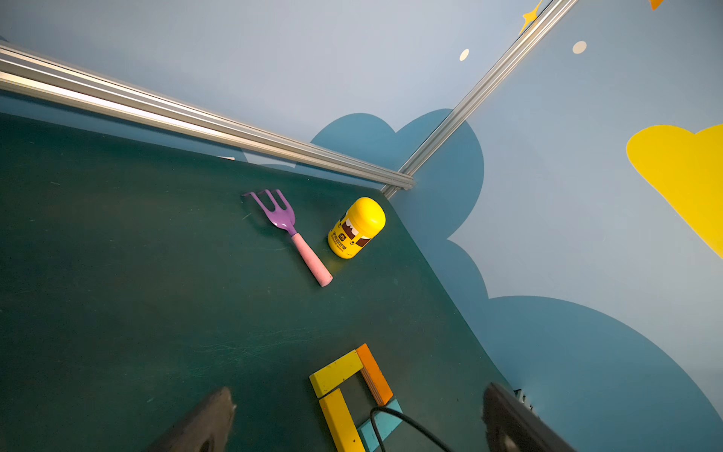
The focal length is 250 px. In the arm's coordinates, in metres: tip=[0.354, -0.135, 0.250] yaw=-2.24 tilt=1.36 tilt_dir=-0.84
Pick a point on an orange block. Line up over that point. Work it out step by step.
Orange block: pixel (375, 373)
Where the gripper would land: below the image
Offset right in the image ~ 0.209 m
Offset up in the image ~ 0.124 m
Image right, in the arm's axes = (cos(yaw), sin(yaw)) = (cos(-2.24), sin(-2.24)) = (-0.620, -0.784)
Image up, in the arm's axes = (-sin(yaw), cos(yaw)) = (0.784, -0.620)
Move = offset right * image right + offset up * image up = 0.209 * (-0.620, -0.784) + 0.124 * (0.784, -0.620) = (-0.032, -0.241) m
Target = tip + move = (0.354, -0.135) + (-0.032, -0.241) = (0.322, -0.376) m
Length of the move = sqrt((-0.032)**2 + (-0.241)**2) = 0.243 m
Already lined up (within 0.02 m)? 0.243 >= 0.02, so no
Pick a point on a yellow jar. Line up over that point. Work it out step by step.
Yellow jar: pixel (355, 229)
Where the gripper would land: below the image
Offset right in the image ~ 0.117 m
Offset up in the image ~ 0.317 m
Image right, in the arm's axes = (cos(yaw), sin(yaw)) = (cos(-2.24), sin(-2.24)) = (-0.620, -0.784)
Image up, in the arm's axes = (-sin(yaw), cos(yaw)) = (0.784, -0.620)
Move = offset right * image right + offset up * image up = 0.117 * (-0.620, -0.784) + 0.317 * (0.784, -0.620) = (0.176, -0.288) m
Target = tip + move = (0.354, -0.135) + (0.176, -0.288) = (0.530, -0.423) m
Length of the move = sqrt(0.176**2 + (-0.288)**2) = 0.338 m
Already lined up (within 0.02 m)? 0.338 >= 0.02, so no
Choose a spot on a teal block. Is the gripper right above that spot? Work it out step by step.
Teal block: pixel (380, 425)
Where the gripper would land: below the image
Offset right in the image ~ 0.220 m
Offset up in the image ~ 0.063 m
Image right, in the arm's axes = (cos(yaw), sin(yaw)) = (cos(-2.24), sin(-2.24)) = (-0.620, -0.784)
Image up, in the arm's axes = (-sin(yaw), cos(yaw)) = (0.784, -0.620)
Move = offset right * image right + offset up * image up = 0.220 * (-0.620, -0.784) + 0.063 * (0.784, -0.620) = (-0.087, -0.212) m
Target = tip + move = (0.354, -0.135) + (-0.087, -0.212) = (0.267, -0.347) m
Length of the move = sqrt((-0.087)**2 + (-0.212)**2) = 0.229 m
Lined up (within 0.02 m)? 0.229 >= 0.02, so no
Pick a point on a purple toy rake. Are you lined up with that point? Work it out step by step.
Purple toy rake: pixel (282, 218)
Where the gripper would land: below the image
Offset right in the image ~ -0.001 m
Offset up in the image ~ 0.312 m
Image right, in the arm's axes = (cos(yaw), sin(yaw)) = (cos(-2.24), sin(-2.24)) = (-0.620, -0.784)
Image up, in the arm's axes = (-sin(yaw), cos(yaw)) = (0.784, -0.620)
Move = offset right * image right + offset up * image up = -0.001 * (-0.620, -0.784) + 0.312 * (0.784, -0.620) = (0.245, -0.193) m
Target = tip + move = (0.354, -0.135) + (0.245, -0.193) = (0.599, -0.328) m
Length of the move = sqrt(0.245**2 + (-0.193)**2) = 0.312 m
Lined up (within 0.02 m)? 0.312 >= 0.02, so no
